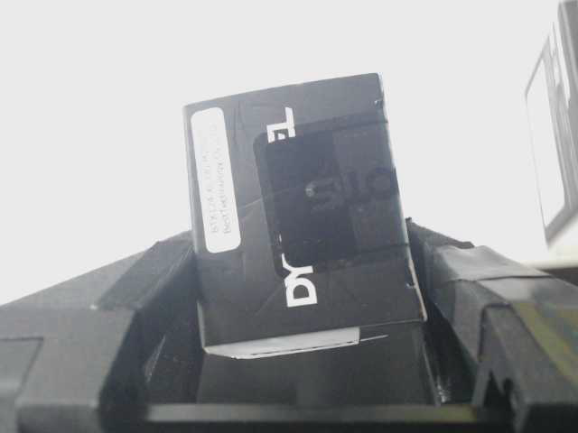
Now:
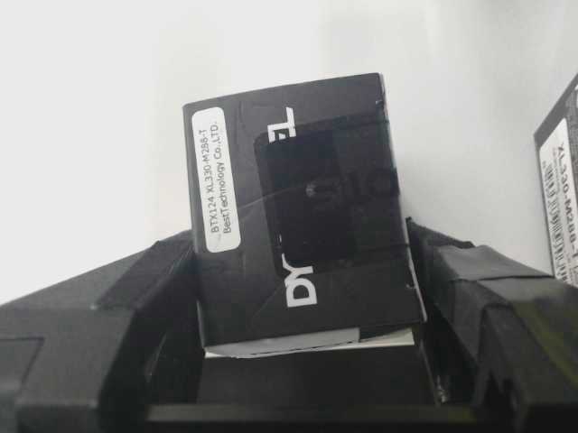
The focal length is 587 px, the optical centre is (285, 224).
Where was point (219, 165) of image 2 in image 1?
moved
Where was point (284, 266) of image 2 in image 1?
moved
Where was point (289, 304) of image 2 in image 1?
moved
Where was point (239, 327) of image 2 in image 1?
moved
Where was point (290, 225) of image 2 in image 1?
moved
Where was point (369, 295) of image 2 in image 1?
moved
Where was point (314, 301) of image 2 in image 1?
moved
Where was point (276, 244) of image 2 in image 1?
moved
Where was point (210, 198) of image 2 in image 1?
moved
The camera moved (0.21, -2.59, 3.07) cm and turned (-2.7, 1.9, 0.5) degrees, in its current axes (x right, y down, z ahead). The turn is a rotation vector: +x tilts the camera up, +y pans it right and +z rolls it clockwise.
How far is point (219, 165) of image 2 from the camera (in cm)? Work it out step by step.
In image 1: it moved, so can't triangulate
Depth ≈ 13.3 cm
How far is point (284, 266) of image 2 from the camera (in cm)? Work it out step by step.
In image 1: it moved, so can't triangulate
Depth ≈ 12.6 cm
